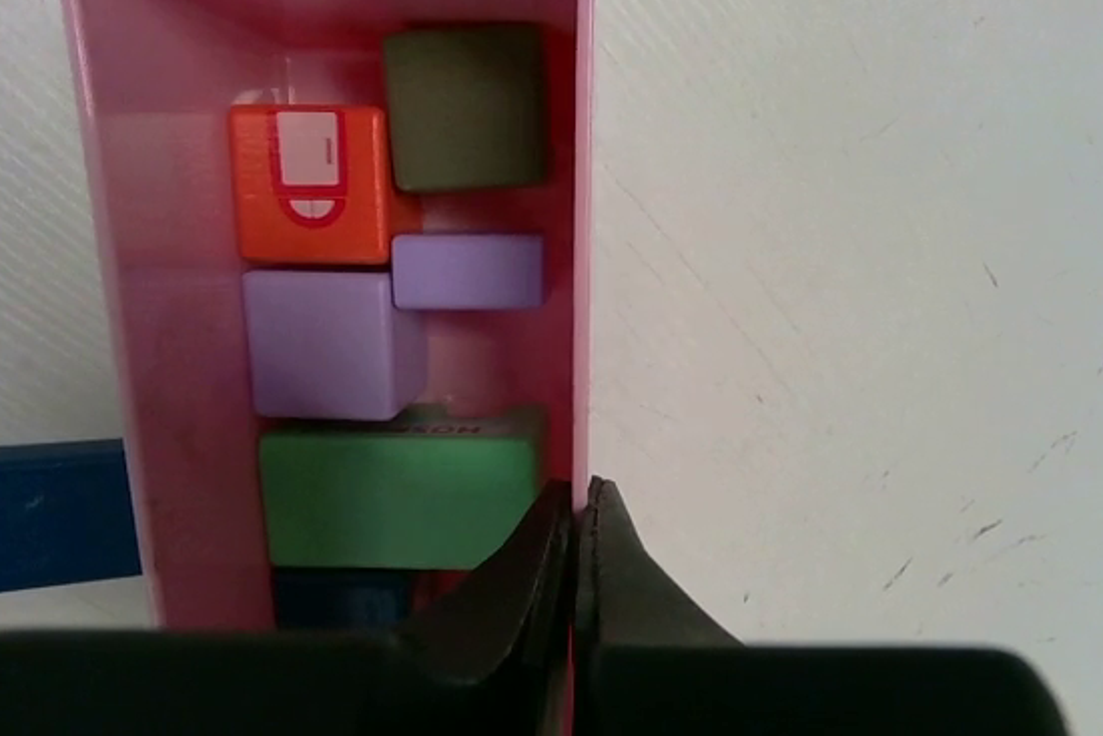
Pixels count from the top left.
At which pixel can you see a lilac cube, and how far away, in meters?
(319, 341), 0.154 m

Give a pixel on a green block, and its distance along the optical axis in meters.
(396, 492), 0.164 m

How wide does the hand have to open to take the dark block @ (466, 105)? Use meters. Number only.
0.029

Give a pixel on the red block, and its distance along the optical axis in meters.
(309, 181), 0.146 m

